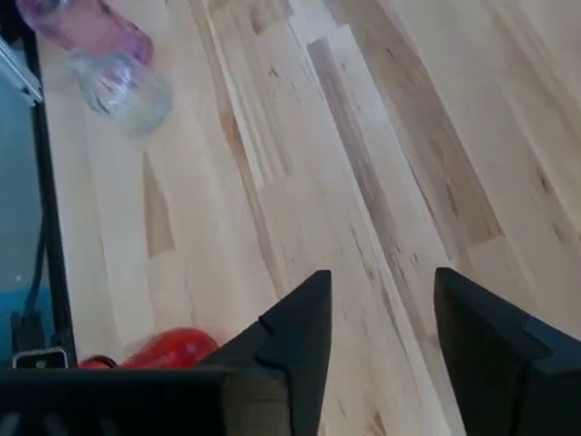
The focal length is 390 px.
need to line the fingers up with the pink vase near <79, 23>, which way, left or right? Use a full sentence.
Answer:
Measured against the claw, the pink vase near <79, 23> lies left.
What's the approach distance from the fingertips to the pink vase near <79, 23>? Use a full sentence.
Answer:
Looking down the gripper's axis, the fingertips are behind the pink vase near <79, 23> by 30 centimeters.
